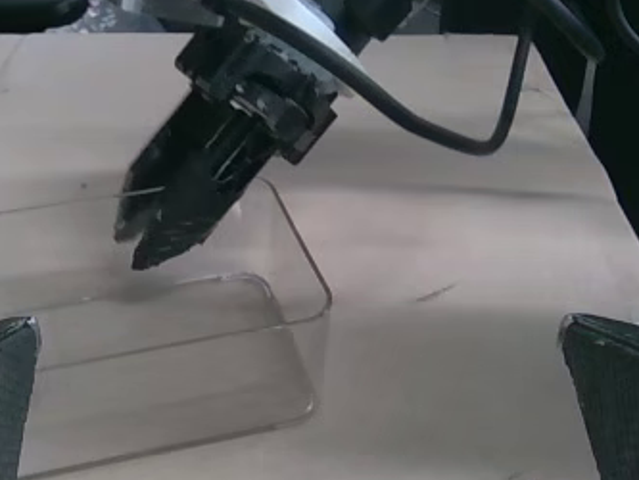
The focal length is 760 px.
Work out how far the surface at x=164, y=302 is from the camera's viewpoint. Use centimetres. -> ~33.9 centimetres
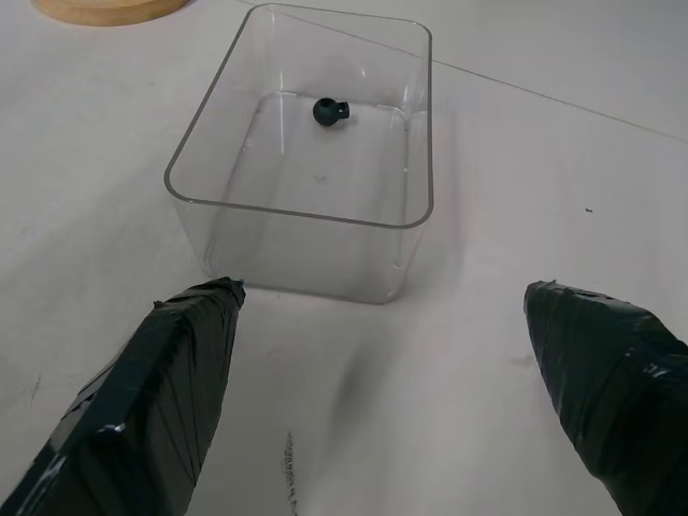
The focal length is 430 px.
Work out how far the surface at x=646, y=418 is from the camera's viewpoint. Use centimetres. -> ~6.2 centimetres
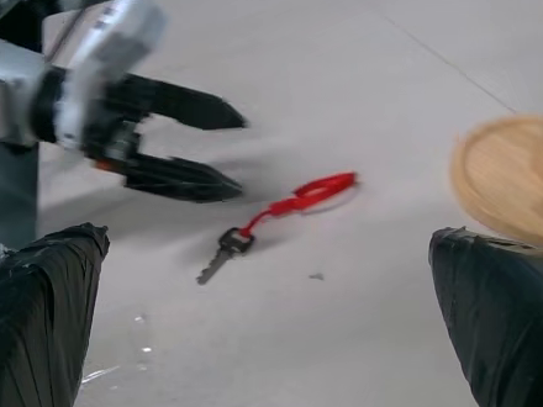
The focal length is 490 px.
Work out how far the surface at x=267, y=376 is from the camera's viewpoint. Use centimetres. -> ~25.3 centimetres
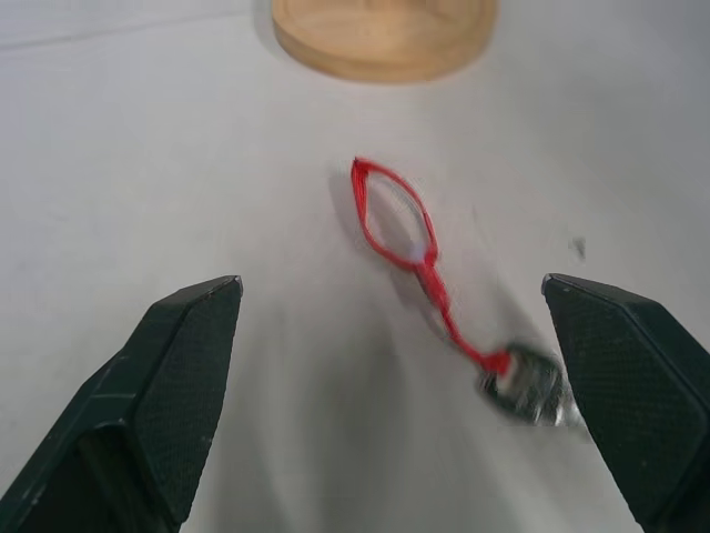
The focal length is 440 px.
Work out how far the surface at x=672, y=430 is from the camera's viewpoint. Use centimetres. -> ~6.1 centimetres
